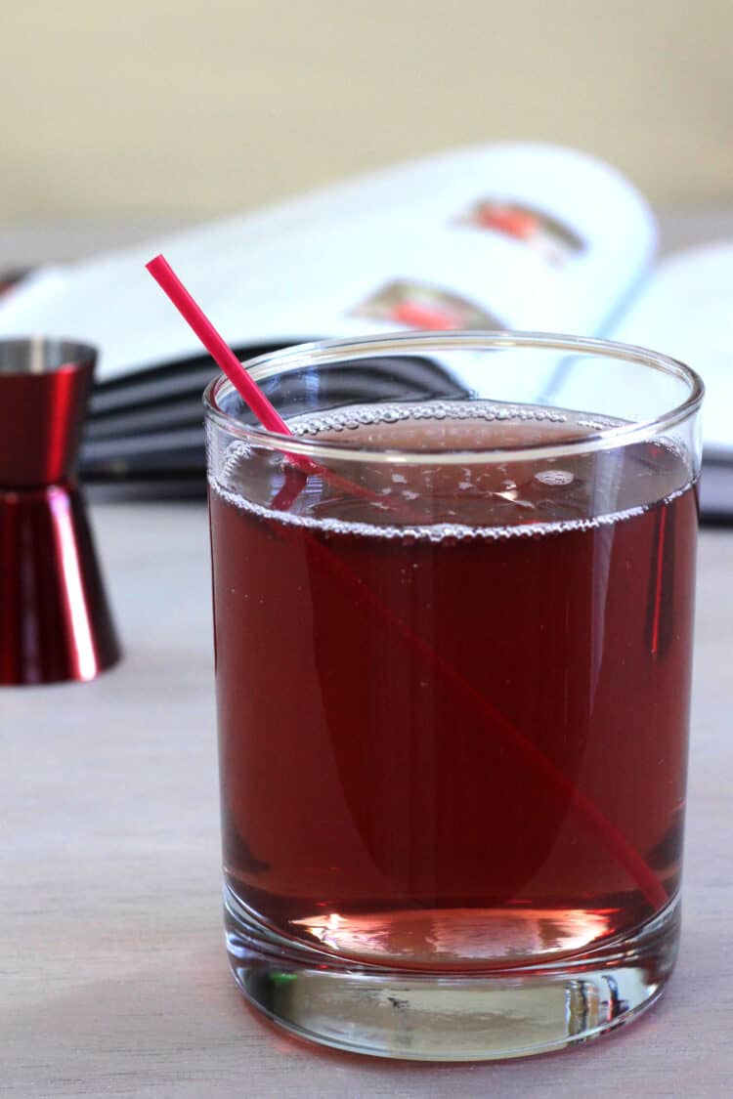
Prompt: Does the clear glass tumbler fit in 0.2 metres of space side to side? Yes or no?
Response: Yes.

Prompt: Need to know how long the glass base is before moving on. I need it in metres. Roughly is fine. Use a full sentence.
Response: The physical length of the glass base comes to roughly 0.07 metres.

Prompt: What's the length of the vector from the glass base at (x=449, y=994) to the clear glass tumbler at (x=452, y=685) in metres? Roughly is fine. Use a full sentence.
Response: The direct distance between the glass base at (x=449, y=994) and the clear glass tumbler at (x=452, y=685) works out to 0.05 metres.

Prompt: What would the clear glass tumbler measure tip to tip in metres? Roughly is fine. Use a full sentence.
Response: The longest side of the clear glass tumbler is approximately 0.11 metres.

